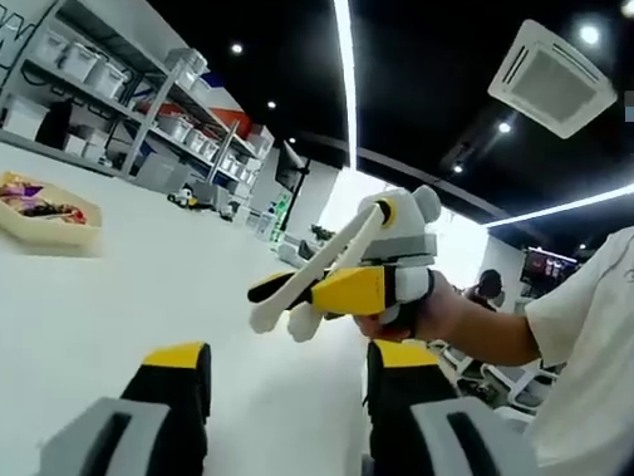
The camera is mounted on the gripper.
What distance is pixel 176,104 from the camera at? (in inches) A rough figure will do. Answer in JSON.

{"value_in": 106}

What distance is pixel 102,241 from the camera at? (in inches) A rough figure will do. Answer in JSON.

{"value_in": 11}

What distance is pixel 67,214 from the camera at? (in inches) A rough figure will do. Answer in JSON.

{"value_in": 8}

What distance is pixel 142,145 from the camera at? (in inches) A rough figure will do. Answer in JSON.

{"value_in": 94}

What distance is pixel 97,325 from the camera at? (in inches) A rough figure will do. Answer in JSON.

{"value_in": 5}

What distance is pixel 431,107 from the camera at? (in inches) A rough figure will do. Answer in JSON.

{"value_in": 115}

